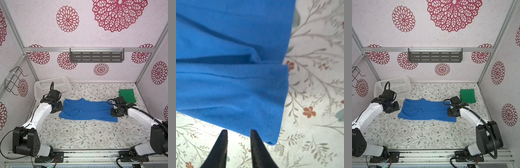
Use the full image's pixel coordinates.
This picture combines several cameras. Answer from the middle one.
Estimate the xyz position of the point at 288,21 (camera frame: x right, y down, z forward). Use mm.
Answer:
(39, -86, 148)

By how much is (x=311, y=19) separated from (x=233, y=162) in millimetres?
260

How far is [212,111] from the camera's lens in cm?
15.0

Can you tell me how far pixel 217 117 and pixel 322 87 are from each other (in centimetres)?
17.4

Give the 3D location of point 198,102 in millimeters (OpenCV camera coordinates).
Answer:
(-103, 30, 141)

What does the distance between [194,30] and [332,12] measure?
0.199 metres

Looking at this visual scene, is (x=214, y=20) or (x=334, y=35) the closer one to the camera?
(x=214, y=20)

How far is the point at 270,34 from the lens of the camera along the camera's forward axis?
0.147m

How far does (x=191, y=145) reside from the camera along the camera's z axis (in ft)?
0.543

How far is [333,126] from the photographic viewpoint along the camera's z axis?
177mm

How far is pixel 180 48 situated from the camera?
0.122 m

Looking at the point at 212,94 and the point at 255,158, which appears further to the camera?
the point at 212,94

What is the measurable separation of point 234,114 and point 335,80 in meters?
0.162

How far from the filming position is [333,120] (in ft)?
0.575

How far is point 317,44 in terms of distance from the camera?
15.8 cm

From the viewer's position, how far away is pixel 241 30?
5.39 inches

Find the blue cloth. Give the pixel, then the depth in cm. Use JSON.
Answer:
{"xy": [192, 65], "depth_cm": 12.1}

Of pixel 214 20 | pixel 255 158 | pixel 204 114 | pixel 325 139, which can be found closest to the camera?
pixel 255 158
